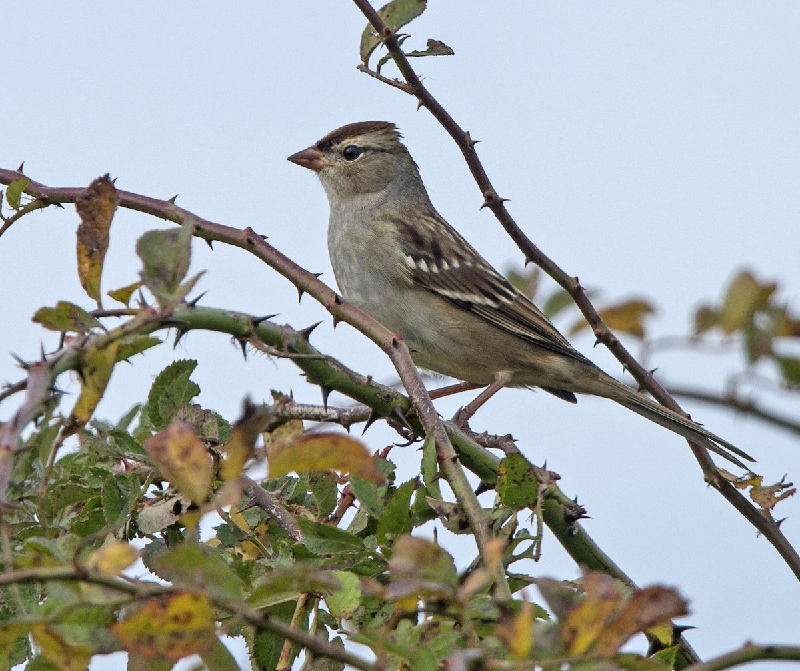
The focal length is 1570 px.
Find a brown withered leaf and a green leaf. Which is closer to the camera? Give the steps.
Brown withered leaf: pixel (95, 232), depth ≈ 46.1 cm
Green leaf: pixel (197, 570), depth ≈ 40.7 cm
Compare the depths: 40.7 < 46.1
Closer: green leaf
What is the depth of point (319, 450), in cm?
41.8
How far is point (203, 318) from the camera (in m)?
0.478
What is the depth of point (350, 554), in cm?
48.8
